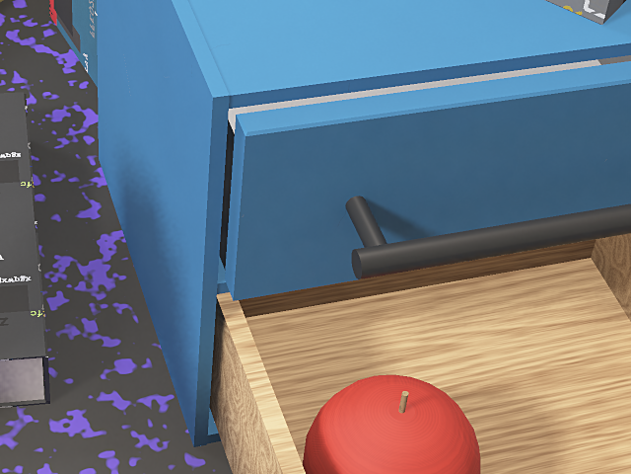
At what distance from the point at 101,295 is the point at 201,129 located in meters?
0.188

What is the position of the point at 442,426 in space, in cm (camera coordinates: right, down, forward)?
(4.8, 7.2, 57.7)

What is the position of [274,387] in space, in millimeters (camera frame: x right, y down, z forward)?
(-18, 66, 665)

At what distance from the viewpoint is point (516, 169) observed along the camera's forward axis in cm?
57.4

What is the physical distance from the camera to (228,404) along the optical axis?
2.036 ft

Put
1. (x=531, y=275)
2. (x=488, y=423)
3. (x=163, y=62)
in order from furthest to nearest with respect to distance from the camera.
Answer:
(x=531, y=275) → (x=488, y=423) → (x=163, y=62)

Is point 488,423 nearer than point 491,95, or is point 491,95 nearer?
point 491,95

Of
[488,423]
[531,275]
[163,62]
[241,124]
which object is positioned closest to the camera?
[241,124]

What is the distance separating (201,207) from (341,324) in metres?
0.154

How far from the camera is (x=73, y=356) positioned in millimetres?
679

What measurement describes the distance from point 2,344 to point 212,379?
3.52 inches

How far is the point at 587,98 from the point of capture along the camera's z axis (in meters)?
0.559

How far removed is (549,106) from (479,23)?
0.041 metres

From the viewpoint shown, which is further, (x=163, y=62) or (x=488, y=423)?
(x=488, y=423)

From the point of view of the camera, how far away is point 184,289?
0.615 meters

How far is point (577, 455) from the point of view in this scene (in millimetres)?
653

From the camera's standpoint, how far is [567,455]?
652 mm

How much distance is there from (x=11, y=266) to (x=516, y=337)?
0.231 metres

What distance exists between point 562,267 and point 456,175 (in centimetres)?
18.8

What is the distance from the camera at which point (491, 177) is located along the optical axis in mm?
572

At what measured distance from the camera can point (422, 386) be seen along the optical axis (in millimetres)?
593

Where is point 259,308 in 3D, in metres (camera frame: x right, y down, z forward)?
(-0.025, 0.033, 0.692)
